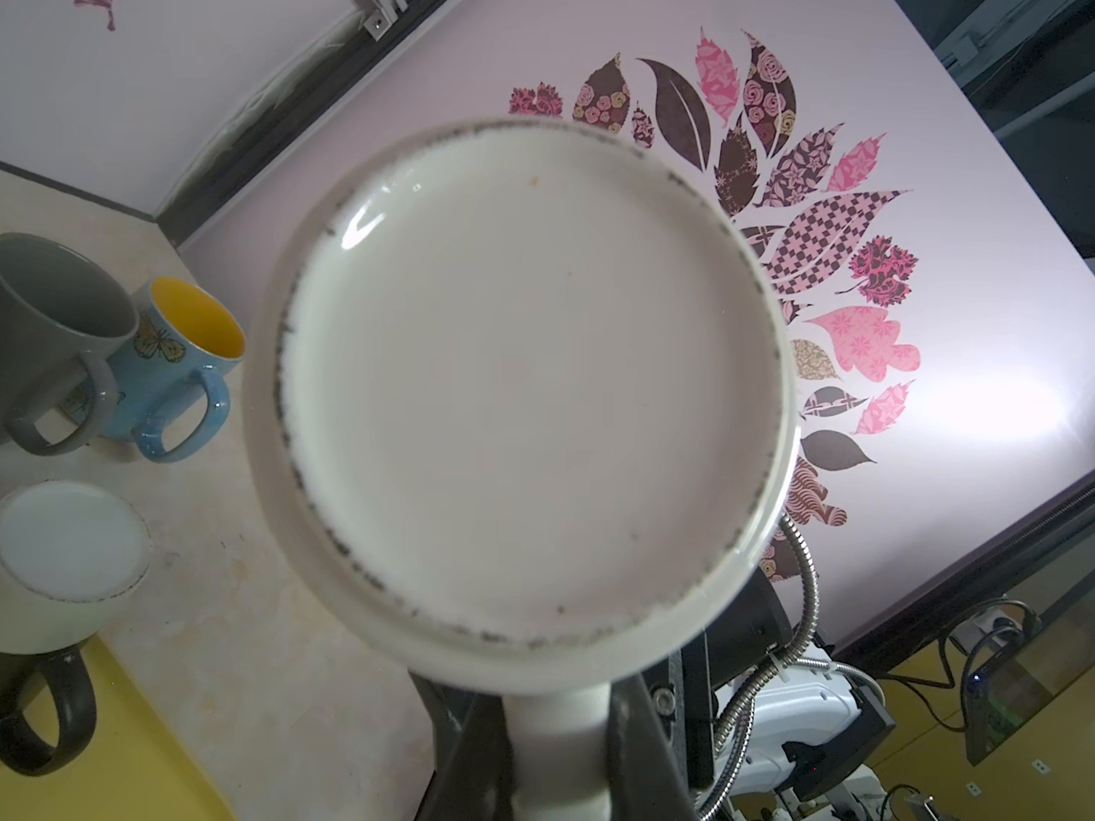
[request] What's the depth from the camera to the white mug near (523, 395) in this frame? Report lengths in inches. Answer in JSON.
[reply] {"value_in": 2.6}
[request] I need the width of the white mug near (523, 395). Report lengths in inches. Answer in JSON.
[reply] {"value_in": 2.8}
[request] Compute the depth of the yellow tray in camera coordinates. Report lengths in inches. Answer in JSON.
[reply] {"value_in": 11.0}
